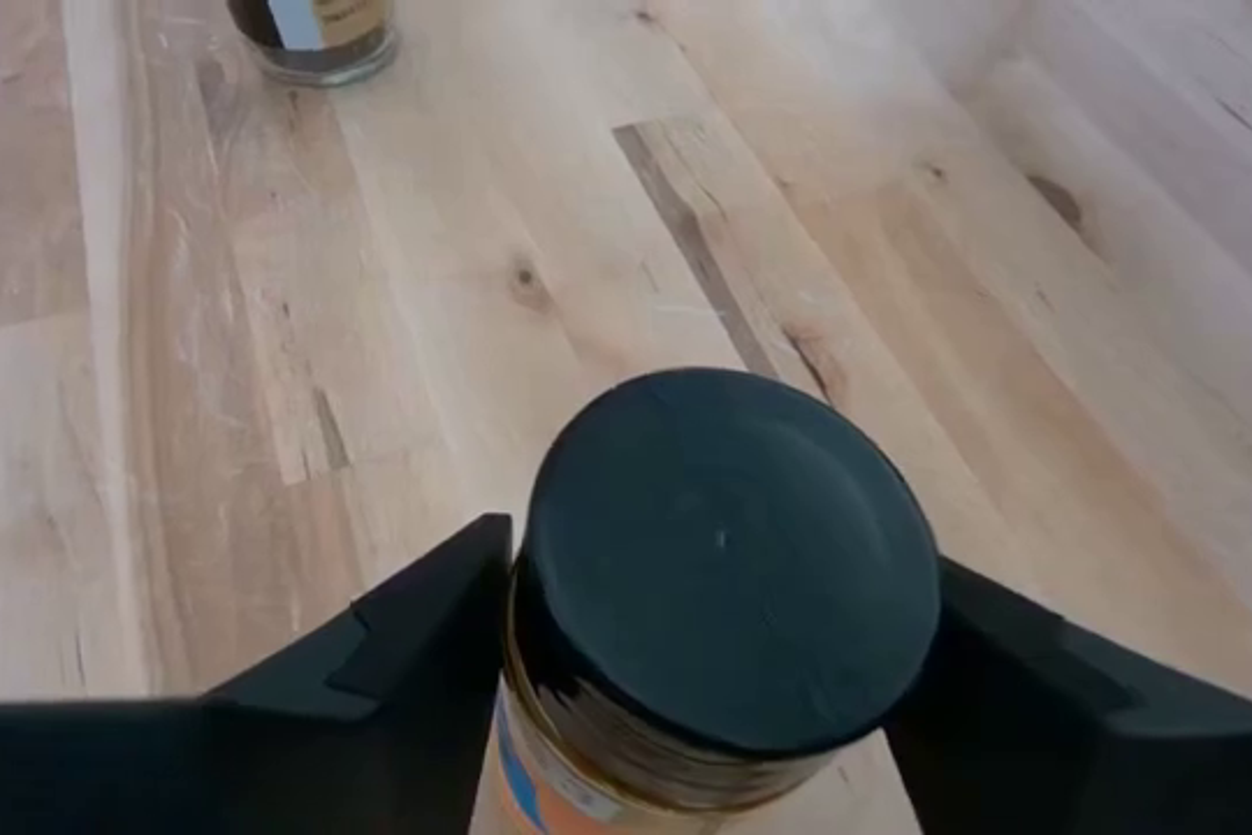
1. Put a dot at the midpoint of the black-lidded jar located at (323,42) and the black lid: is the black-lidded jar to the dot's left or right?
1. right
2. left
2
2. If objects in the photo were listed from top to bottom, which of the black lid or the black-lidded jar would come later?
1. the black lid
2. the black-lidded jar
1
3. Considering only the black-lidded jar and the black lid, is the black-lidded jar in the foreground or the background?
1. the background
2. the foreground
1
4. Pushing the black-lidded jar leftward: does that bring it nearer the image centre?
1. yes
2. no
2
